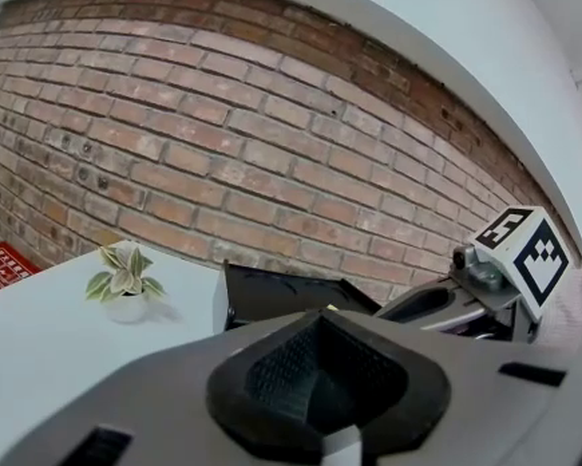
> Estimate the camera's range to the spot at pixel (244, 240). (in mm)
457 millimetres
> How far from the camera would you say the spot at pixel (482, 232) is (mm)?
153 millimetres
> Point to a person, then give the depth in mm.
not in frame
